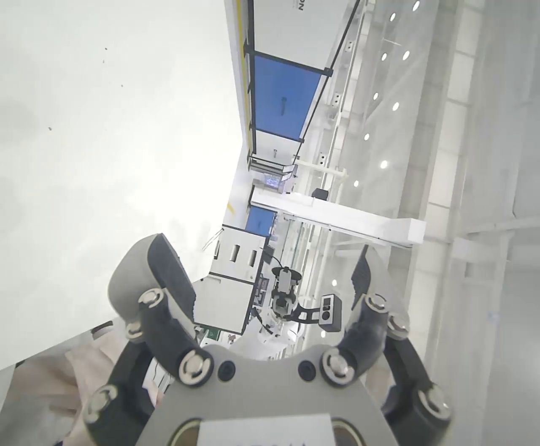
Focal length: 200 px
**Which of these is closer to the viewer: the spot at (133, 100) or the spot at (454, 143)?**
the spot at (133, 100)

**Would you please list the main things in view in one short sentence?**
A two-fingered gripper, a large white surface, white and blue panels with dark frames, a white beam, some dark equipment and ceiling lights are in view.

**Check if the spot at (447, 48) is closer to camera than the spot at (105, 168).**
nope

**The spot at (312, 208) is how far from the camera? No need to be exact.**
about 4.2 meters

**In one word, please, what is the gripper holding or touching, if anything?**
Nothing

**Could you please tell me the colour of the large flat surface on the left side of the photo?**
White

